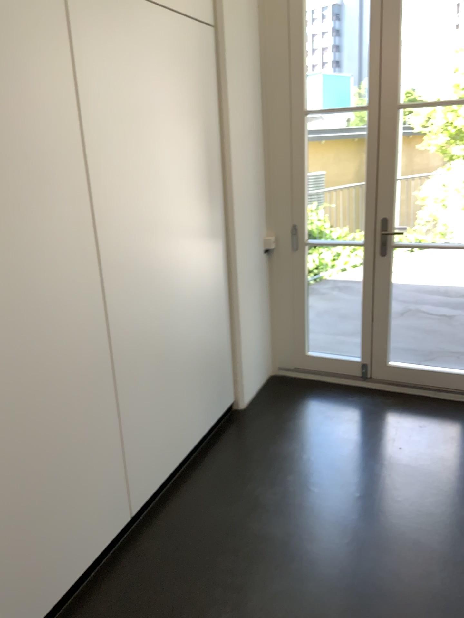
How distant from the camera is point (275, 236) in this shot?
335cm

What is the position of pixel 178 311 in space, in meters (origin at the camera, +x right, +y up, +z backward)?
(-0.25, -0.04, -2.51)

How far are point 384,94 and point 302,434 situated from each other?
1947mm

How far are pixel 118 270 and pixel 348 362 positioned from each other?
1978mm

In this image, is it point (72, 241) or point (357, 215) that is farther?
point (357, 215)

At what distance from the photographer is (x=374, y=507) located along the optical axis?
2.29 metres

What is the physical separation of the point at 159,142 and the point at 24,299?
1.00 m

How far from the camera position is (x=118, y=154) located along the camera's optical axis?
1.98 metres

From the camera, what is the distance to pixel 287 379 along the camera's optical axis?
359cm

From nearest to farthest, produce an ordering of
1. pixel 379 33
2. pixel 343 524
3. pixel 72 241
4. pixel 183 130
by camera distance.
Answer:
pixel 72 241
pixel 343 524
pixel 183 130
pixel 379 33

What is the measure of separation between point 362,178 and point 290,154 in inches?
19.0

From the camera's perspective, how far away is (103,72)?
186 centimetres

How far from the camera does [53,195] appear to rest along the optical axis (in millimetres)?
1668

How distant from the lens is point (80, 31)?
1719mm

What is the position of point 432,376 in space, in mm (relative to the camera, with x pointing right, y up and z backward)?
(1253, -463, -3225)

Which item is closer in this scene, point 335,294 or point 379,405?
point 379,405

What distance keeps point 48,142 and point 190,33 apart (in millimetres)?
1128

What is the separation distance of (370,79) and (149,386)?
80.6 inches

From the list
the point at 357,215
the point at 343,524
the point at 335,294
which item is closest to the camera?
the point at 343,524

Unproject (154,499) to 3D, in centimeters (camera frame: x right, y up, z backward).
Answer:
(-35, -91, -239)

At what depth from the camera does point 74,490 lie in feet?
6.17

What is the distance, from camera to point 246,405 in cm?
328

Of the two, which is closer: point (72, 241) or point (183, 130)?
point (72, 241)
